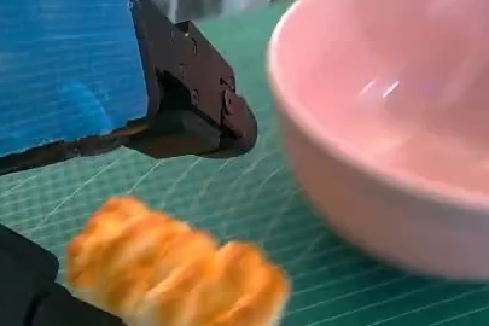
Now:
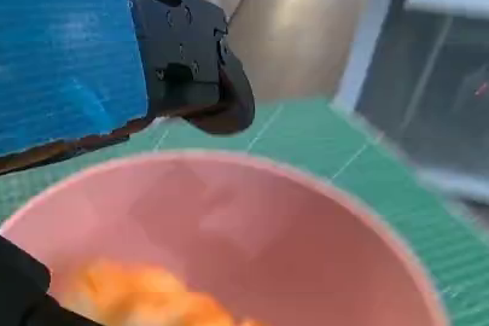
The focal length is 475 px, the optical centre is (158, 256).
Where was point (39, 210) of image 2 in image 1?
[308, 13]
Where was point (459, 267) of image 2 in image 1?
out of view
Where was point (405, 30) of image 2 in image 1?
out of view
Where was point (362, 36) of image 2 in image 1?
out of view
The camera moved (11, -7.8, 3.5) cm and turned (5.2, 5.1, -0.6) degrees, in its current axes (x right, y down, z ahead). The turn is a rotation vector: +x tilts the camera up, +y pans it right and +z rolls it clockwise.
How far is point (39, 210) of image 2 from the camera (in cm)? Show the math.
Same point in image 1: (308, 13)
Lens distortion: small
With the camera's turn undone = (308, 13) rotated by (-5.2, -5.1, 0.6) degrees = (260, 71)
Disparity in x = 260 - 39 = 221 px
Pixels from centre = 260 - 158 = 102 px
Depth = (focal length × move right - pixels from centre × move ahead) / disparity = (475 × 11 - 102 × 3.5) / 221 = (5225 - 357) / 221 = 4868 / 221 = 22.0 cm
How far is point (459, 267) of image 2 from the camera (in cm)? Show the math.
Same point in image 1: out of view, so can't triangulate
Estimated depth ≈ 33.6 cm
